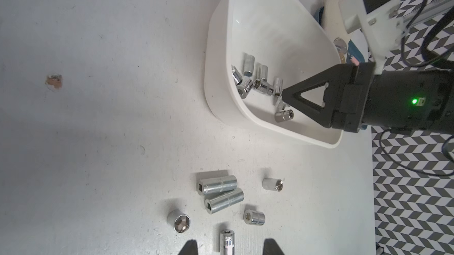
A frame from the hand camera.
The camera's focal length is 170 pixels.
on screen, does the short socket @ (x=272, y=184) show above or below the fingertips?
Above.
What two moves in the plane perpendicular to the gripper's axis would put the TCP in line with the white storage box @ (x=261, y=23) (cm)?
right by 6.2; up by 12.1
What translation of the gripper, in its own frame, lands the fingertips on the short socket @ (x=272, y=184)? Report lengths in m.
right by 0.077; down by 0.076; forward by 0.136
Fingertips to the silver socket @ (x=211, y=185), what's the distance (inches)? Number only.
3.9
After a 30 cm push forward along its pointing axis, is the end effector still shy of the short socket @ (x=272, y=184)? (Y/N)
N.
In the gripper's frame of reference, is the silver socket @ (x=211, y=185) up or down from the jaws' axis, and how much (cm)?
down by 3.9
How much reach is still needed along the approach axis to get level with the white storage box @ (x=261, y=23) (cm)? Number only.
23.4
